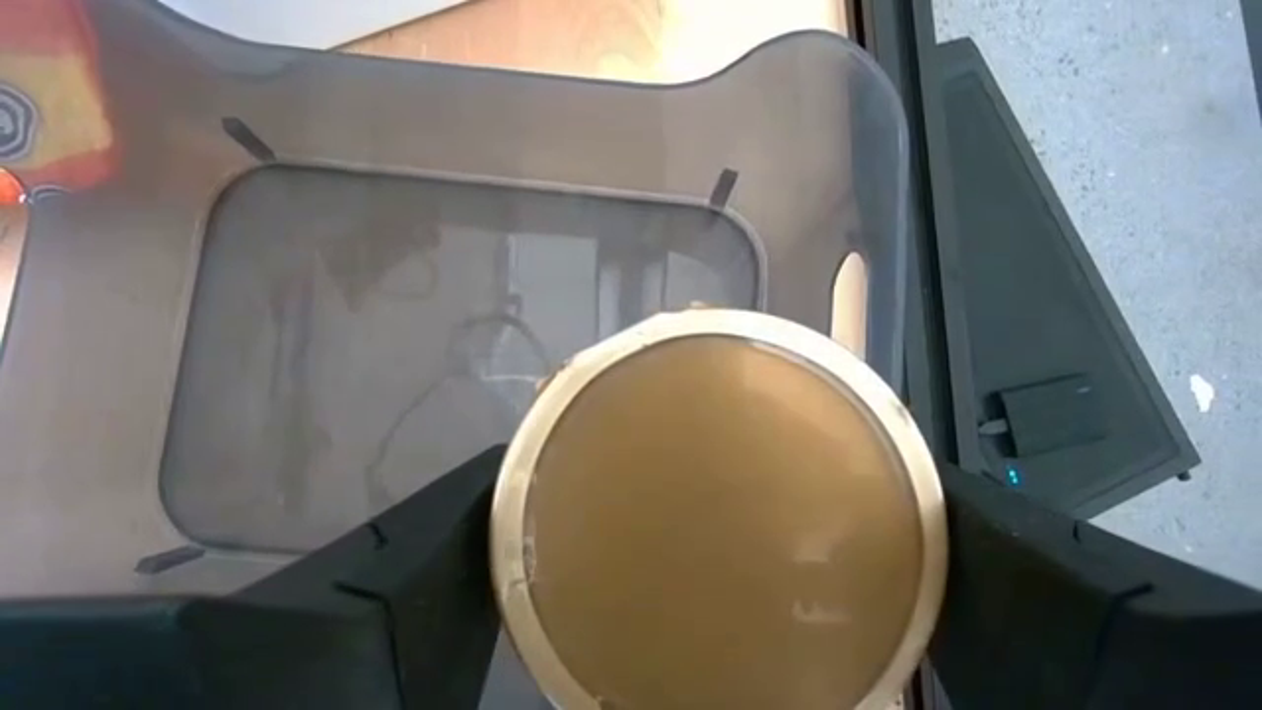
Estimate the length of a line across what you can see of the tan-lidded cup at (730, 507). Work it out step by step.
Real size ≈ 5.8 cm
Edges: (491, 507), (945, 507)
Apparent size = 945 - 491 = 454 px
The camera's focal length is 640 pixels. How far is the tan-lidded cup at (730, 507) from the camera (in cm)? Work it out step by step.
Distance = focal length × real size / apparent size = 640 × 5.8 / 454 = 8.2 cm
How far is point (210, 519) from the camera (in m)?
0.186
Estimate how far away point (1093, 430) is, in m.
0.535
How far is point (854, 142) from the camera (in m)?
0.213
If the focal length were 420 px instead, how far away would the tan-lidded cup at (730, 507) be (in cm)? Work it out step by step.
Distance = focal length × real size / apparent size = 420 × 5.8 / 454 = 5.4 cm
